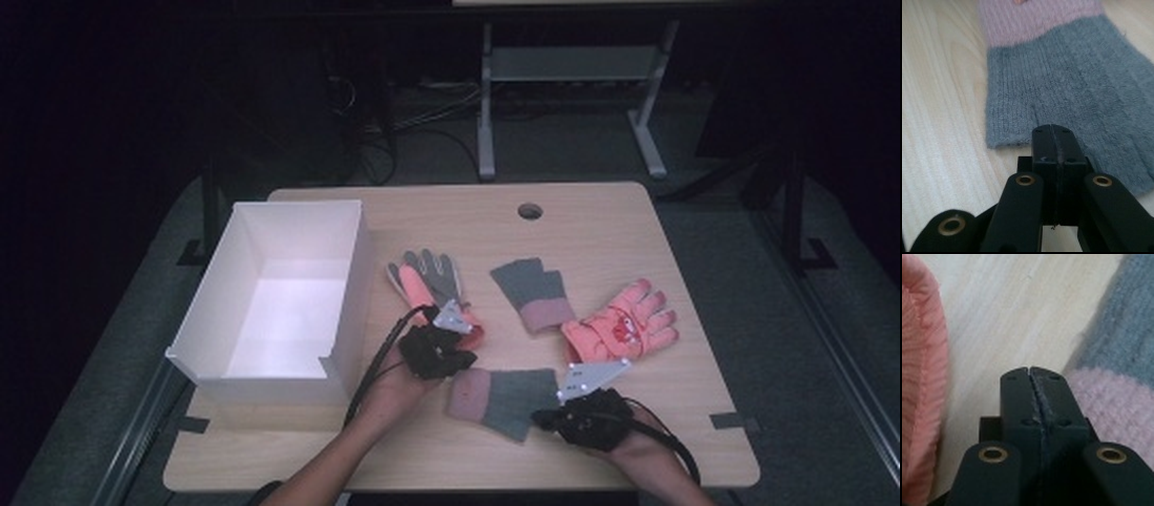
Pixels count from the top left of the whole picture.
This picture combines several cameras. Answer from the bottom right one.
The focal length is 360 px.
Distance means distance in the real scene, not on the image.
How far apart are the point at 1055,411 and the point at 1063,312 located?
0.075m

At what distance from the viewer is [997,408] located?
13.0cm

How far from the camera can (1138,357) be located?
128mm

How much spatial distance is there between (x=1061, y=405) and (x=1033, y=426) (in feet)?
0.034

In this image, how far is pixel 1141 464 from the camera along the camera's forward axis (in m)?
0.070

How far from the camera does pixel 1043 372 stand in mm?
100

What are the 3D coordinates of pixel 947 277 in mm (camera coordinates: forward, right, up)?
(147, -34, 43)

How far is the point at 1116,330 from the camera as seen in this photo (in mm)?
134

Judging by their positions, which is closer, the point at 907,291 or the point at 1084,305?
the point at 907,291

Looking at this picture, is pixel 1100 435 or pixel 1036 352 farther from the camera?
pixel 1036 352

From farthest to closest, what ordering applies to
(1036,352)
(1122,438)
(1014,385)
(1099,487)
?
1. (1036,352)
2. (1122,438)
3. (1014,385)
4. (1099,487)

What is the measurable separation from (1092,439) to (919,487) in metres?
0.057

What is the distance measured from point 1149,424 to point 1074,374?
0.101ft

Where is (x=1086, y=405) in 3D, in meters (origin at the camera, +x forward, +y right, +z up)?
(0.123, 0.019, -0.009)

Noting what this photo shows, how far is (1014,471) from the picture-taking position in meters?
0.067

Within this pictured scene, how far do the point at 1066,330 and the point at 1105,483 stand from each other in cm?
9.1

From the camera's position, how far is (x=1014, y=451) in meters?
0.073

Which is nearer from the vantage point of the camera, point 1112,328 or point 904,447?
point 904,447

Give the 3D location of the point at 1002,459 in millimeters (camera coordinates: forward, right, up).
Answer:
(70, -5, -16)

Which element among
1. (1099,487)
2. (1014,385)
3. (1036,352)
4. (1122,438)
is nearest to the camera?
(1099,487)

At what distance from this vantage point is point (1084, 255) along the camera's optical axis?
0.527ft

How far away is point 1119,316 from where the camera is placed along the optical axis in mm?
138

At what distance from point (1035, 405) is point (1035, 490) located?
0.064 ft
